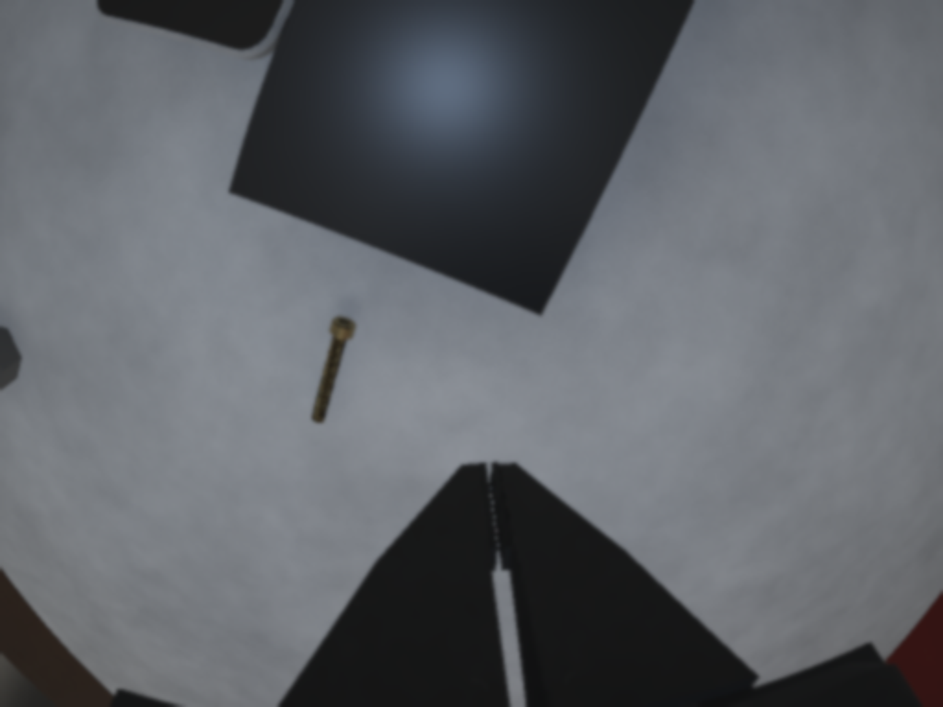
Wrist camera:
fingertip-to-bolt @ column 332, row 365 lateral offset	Left: 2 in
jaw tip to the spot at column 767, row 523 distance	6 in
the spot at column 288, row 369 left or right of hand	Left
